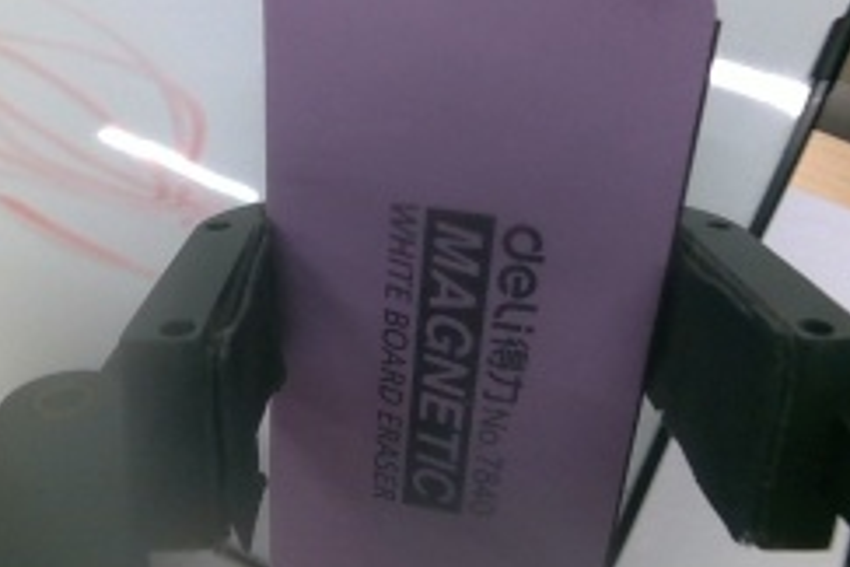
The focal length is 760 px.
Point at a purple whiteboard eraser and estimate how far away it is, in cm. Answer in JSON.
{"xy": [491, 57], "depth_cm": 7.9}
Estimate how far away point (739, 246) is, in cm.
8.6
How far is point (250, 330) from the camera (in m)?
0.079
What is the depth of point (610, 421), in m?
0.087
